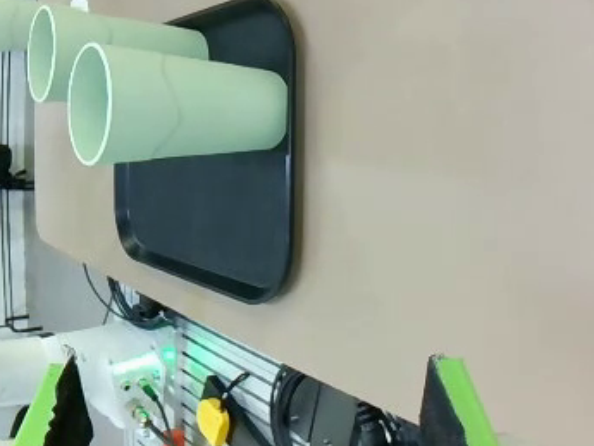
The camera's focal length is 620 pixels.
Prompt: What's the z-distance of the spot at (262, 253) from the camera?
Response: 537 mm

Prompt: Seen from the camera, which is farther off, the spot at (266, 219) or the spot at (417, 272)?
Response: the spot at (266, 219)

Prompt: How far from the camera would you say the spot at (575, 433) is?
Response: 317 mm

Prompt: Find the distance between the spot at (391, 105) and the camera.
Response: 413 mm

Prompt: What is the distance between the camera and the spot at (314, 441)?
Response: 706 mm

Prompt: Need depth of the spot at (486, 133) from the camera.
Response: 357 mm

